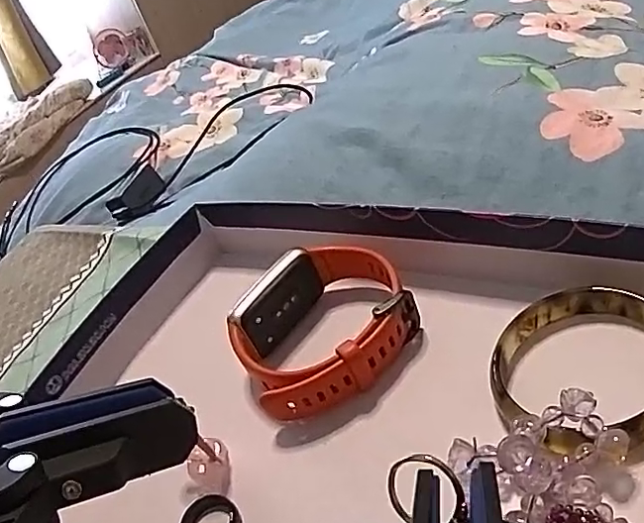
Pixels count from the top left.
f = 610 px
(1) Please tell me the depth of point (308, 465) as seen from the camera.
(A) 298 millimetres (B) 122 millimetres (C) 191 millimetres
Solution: (C) 191 millimetres
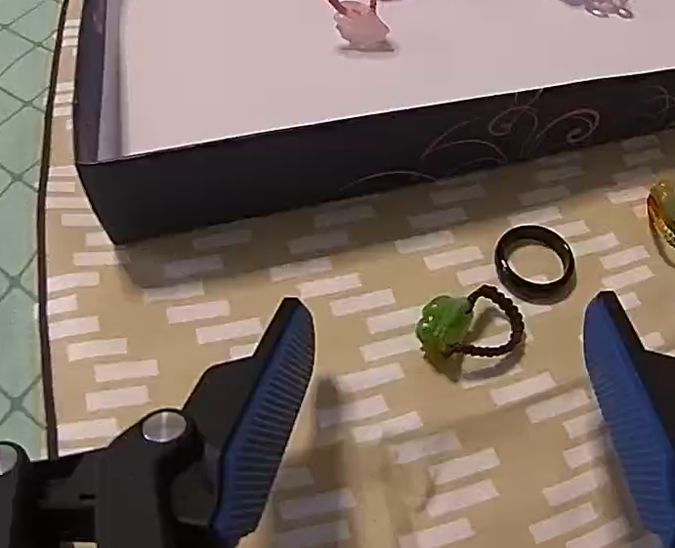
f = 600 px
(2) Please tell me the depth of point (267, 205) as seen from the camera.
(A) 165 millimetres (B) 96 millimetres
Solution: (A) 165 millimetres
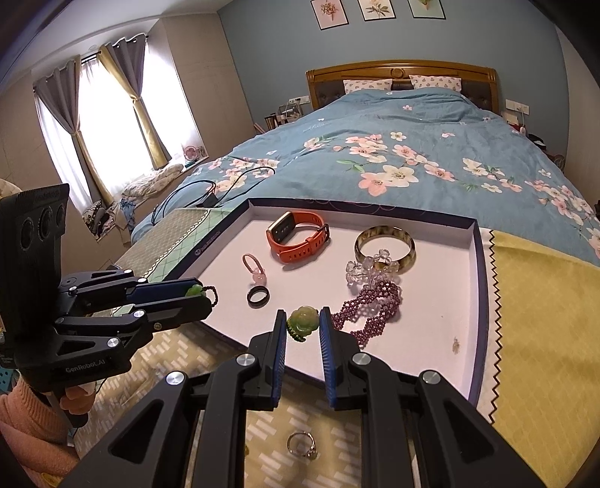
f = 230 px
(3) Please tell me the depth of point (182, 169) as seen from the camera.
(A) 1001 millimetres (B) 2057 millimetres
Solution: (B) 2057 millimetres
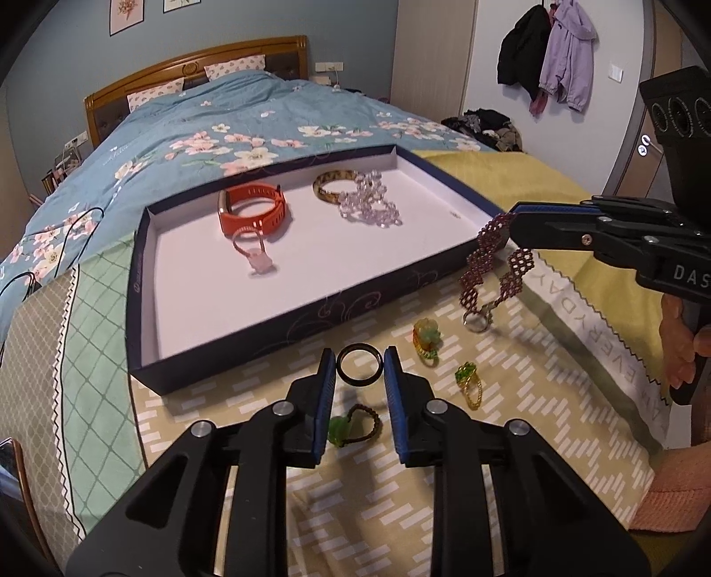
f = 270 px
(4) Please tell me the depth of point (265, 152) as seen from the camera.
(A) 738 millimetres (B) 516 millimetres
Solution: (B) 516 millimetres
